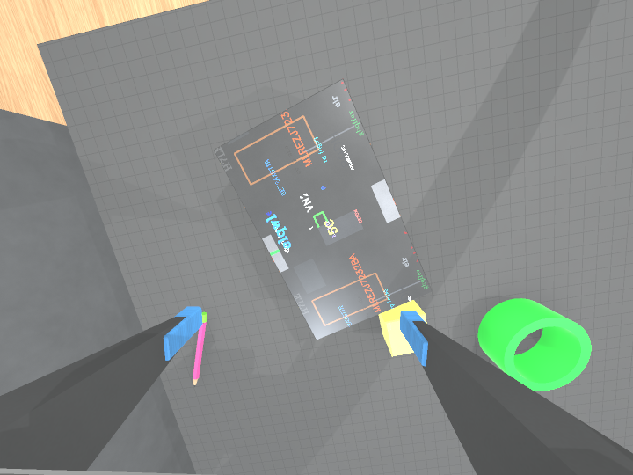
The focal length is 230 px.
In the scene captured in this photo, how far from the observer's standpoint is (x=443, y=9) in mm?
249

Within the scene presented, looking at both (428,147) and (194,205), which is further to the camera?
(194,205)

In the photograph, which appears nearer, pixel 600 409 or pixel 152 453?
pixel 600 409

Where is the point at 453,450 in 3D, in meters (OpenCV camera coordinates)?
(0.215, 0.335, 0.365)

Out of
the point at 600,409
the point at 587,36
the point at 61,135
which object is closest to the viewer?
the point at 587,36

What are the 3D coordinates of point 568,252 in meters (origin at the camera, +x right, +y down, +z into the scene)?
(0.322, 0.019, 0.298)

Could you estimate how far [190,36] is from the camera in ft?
0.857

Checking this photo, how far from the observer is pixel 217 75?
0.880ft

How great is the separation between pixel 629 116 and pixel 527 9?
169mm

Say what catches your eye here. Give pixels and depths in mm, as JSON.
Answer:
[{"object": "box", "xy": [325, 212], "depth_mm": 212}, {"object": "block", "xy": [393, 330], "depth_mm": 274}, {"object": "pencil", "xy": [200, 348], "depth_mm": 331}]

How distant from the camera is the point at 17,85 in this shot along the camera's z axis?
0.985 meters

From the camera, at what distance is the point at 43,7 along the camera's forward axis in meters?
0.924

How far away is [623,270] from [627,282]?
0.75 inches

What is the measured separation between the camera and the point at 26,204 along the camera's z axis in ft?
1.330

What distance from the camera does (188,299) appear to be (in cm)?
32.6

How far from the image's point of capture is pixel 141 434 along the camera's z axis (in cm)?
53.8

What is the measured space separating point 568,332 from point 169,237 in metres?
0.512

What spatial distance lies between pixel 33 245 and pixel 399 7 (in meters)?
0.655
